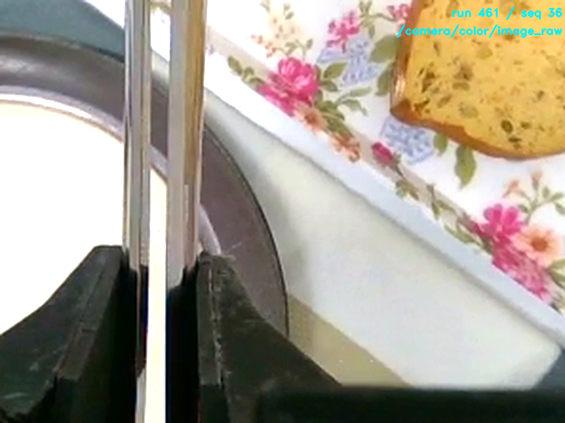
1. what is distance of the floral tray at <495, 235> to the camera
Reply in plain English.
Close to 29.9 cm.
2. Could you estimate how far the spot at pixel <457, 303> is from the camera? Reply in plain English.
Estimated at 30.2 cm.
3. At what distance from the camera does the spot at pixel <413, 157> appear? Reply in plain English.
It's roughly 29.7 cm from the lens.
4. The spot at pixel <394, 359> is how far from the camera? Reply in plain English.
30.4 cm.
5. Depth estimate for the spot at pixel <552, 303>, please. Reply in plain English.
That's 28.8 cm.
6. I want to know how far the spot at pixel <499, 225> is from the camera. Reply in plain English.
The camera is 29.9 cm from the spot at pixel <499, 225>.
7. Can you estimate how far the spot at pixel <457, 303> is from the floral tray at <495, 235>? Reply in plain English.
3.0 cm
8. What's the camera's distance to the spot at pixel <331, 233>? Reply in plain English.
That's 29.9 cm.
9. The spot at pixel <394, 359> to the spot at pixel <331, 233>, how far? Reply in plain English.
About 5.6 cm, straight-line.
